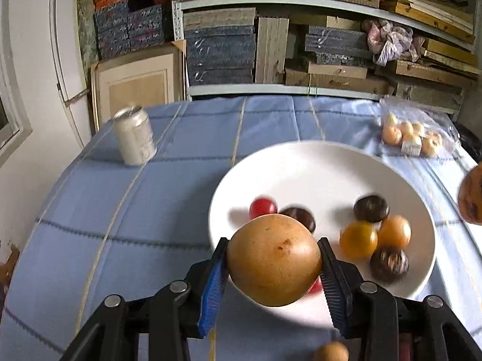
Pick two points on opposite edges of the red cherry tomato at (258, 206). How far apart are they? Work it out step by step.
Actual span ≈ 2.9 cm
Edge pixels: (249, 209), (275, 203)
Span in the image = sqrt((275 - 249)^2 + (209 - 203)^2) = 27 px
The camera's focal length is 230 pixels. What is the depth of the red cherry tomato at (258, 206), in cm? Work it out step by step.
Distance from the camera = focal length * actual span / span in the image = 230 * 2.9 / 27 = 24.7 cm
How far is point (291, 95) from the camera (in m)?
1.24
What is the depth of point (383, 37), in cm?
96.9
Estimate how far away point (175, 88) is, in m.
1.08
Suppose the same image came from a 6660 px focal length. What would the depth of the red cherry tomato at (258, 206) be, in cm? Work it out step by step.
Distance from the camera = focal length * actual span / span in the image = 6660 * 2.9 / 27 = 715.3 cm
